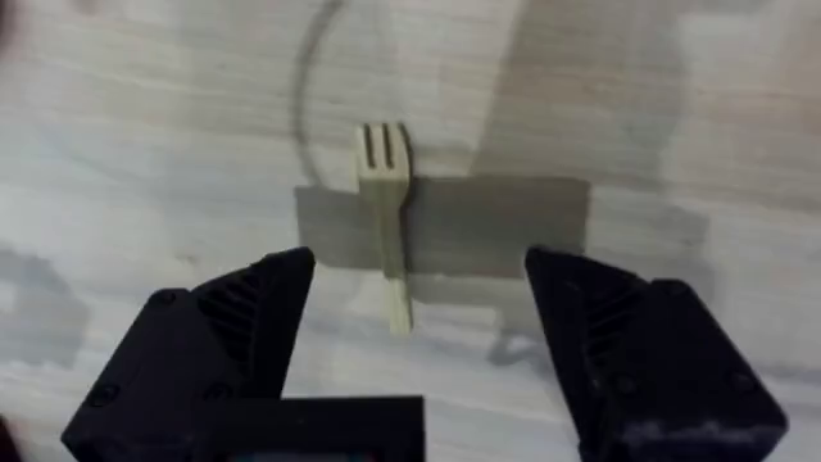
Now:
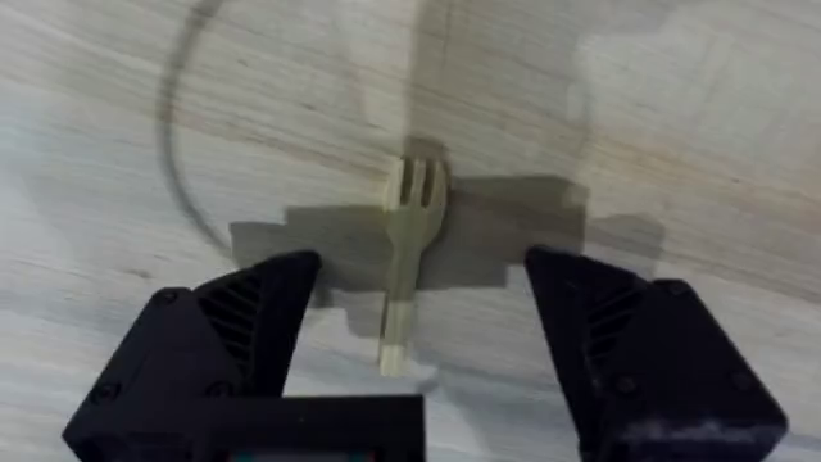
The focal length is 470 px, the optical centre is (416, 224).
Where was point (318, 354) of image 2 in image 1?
[332, 317]
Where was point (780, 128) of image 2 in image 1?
[736, 27]
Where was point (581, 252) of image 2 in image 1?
[554, 192]
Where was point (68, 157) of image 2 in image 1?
[120, 169]
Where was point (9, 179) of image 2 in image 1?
[87, 193]
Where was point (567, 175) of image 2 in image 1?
[518, 116]
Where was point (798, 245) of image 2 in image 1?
[803, 152]
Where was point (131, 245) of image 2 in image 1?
[176, 235]
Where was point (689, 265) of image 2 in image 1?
[676, 191]
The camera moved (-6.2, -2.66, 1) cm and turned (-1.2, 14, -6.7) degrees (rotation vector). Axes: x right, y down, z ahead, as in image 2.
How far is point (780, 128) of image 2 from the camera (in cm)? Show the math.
Match in image 1: (736, 27)
Lens distortion: small
Without the rotation = (736, 27) rotated by (1.2, -14, 6.7) degrees = (609, 69)
Parallax in x = 609 - 780 = -171 px
Pixels from centre = 609 - 416 = 193 px
Depth = (focal length * move right - pixels from centre * move ahead) / parallax = (470 * (-6.2) - 193 * 1) / (-171) = (-2914 - 193) / (-171) = -3107 / (-171) = 18.2 cm
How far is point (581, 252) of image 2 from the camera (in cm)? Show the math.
Match in image 1: (554, 192)
Lens distortion: small
Without the rotation = (554, 192) rotated by (1.2, -14, 6.7) degrees = (439, 193)
Parallax in x = 439 - 581 = -142 px
Pixels from centre = 439 - 416 = 23 px
Depth = (focal length * move right - pixels from centre * move ahead) / parallax = (470 * (-6.2) - 23 * 1) / (-142) = (-2914 - 23) / (-142) = -2937 / (-142) = 20.7 cm
